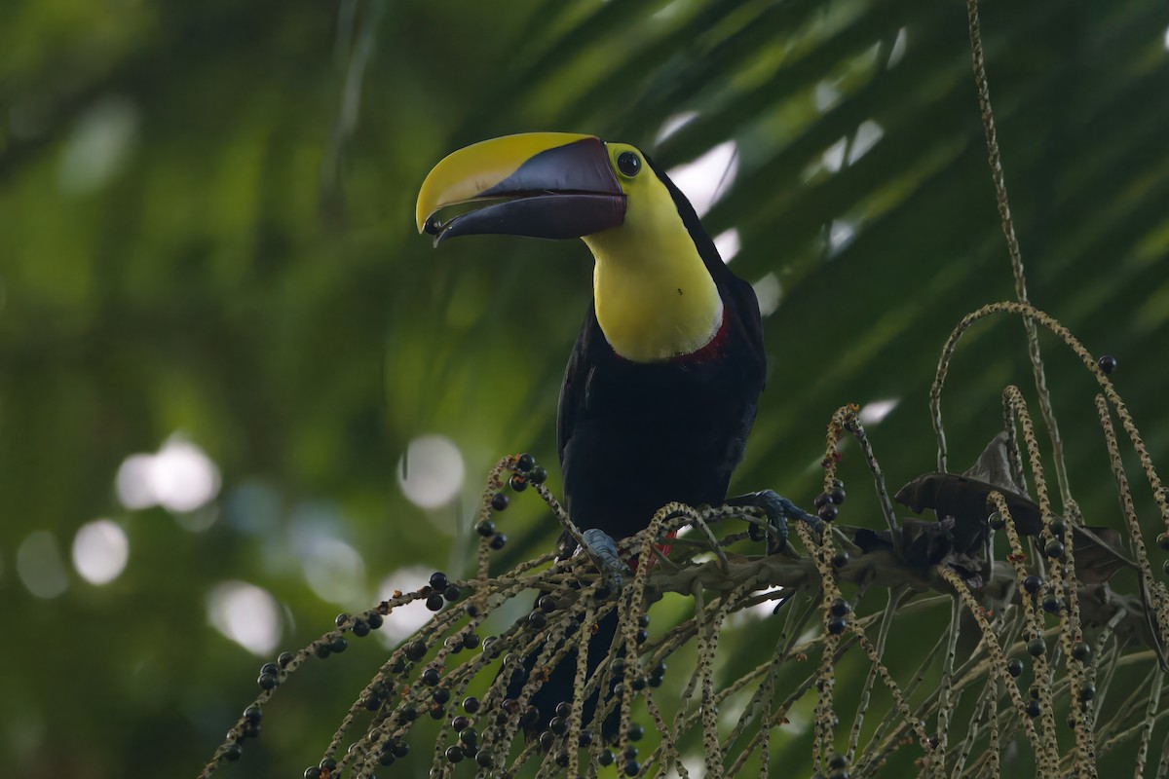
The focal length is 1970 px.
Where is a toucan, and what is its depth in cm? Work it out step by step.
Location: (626, 343)
Edges: (566, 136), (608, 735)
Size in pixels = sqrt((608 - 566)**2 + (735 - 136)**2) = 600 px
Physical size ~ 41.0 cm
Depth = focal length * physical size / size in pixels = 1970 * 41.0 / 600 = 134.6 cm
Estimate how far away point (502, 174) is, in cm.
126.3
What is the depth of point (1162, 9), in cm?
105.8
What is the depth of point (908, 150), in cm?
109.9
